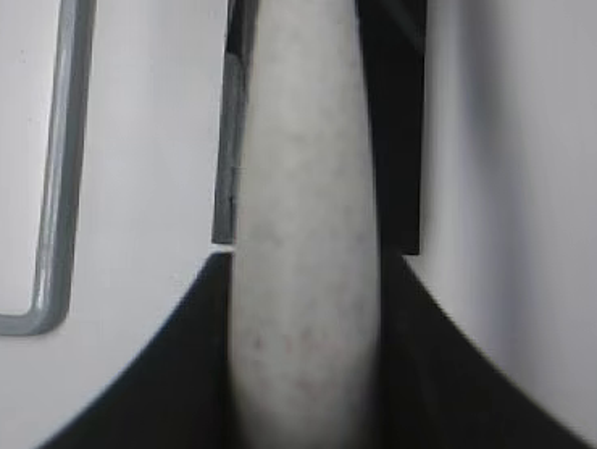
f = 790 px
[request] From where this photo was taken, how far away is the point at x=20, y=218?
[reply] Looks like 12.0 inches.
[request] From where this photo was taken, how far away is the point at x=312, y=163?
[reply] Looks like 3.8 inches.
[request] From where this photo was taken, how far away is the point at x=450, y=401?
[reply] Looks like 3.2 inches.
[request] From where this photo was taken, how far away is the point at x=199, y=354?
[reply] Looks like 3.5 inches.
